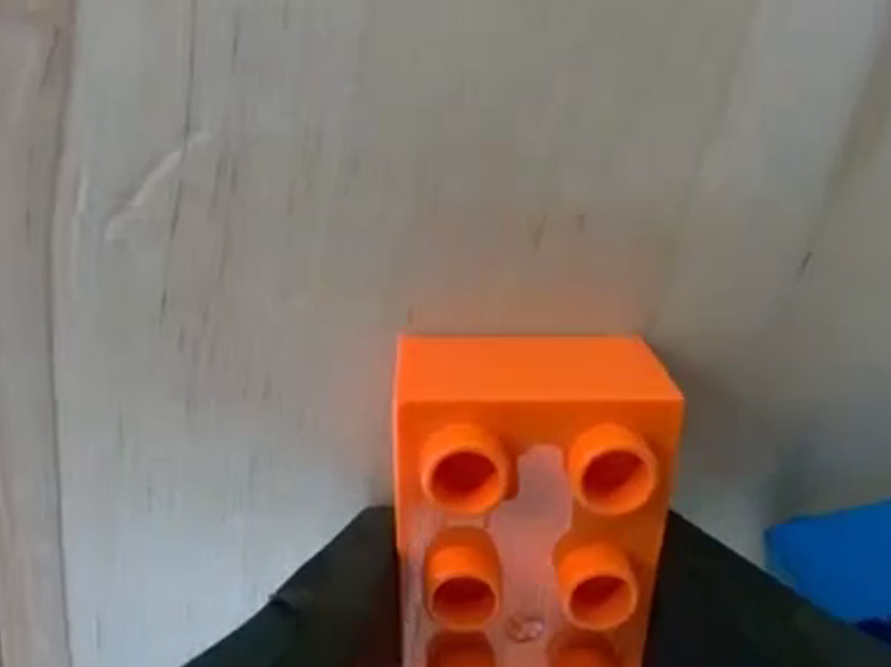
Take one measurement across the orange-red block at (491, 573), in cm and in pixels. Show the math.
Physical span ≈ 2.9 cm
Edge pixels: (402, 573), (654, 573)
Apparent span = 654 − 402 = 252 px
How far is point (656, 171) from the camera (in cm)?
8.9
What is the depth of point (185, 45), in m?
0.082
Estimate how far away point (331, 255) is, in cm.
9.3
